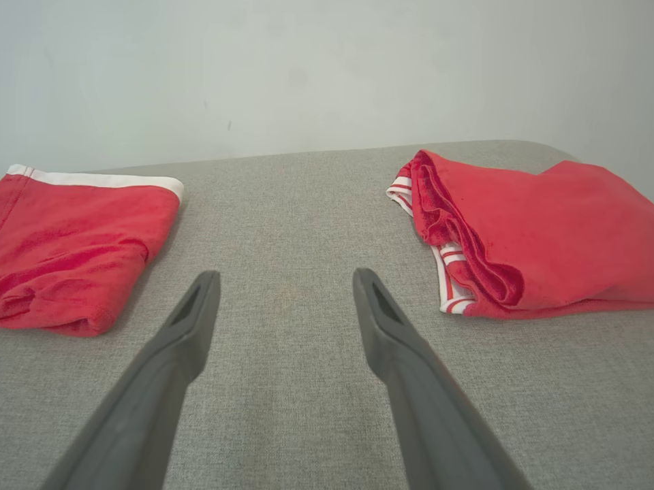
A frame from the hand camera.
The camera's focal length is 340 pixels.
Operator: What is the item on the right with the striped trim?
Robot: It is a folded piece of red fabric, probably a garment.
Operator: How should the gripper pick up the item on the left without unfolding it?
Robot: Gently pinch all the layers together
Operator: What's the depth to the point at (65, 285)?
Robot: 19.0 cm
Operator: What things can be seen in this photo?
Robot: Two folded red cloth items on a grey fabric surface, a pale wall behind them, and two gripper fingers.
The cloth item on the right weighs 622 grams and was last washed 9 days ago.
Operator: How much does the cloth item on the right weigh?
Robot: The cloth item on the right weighs 622 grams.
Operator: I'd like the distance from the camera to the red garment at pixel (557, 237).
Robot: 23.1 cm
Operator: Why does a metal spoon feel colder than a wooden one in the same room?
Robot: Metal conducts heat away from your hand faster than wood does.
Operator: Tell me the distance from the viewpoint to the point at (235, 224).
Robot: 29.5 cm
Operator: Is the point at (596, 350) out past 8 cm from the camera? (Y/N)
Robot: Y
